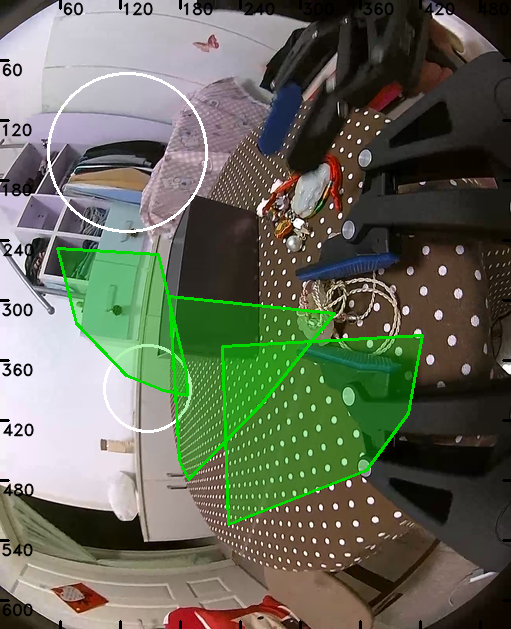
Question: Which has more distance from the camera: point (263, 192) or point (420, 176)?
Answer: point (263, 192)

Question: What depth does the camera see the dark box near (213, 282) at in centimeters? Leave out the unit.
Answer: 18.4

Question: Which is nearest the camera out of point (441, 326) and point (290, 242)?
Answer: point (441, 326)

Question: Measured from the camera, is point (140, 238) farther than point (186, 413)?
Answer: Yes

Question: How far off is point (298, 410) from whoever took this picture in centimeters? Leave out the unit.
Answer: 13.3

